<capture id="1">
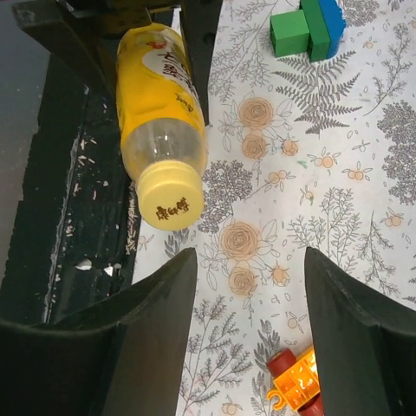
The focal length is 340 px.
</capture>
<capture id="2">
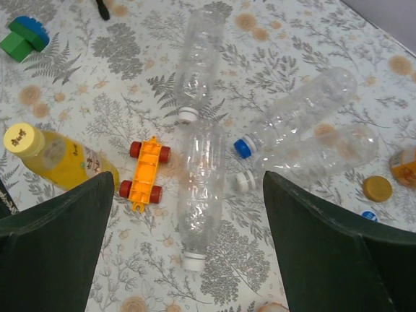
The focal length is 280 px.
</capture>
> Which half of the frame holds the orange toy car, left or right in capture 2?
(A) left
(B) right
A
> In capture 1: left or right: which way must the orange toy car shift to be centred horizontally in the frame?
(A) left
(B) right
A
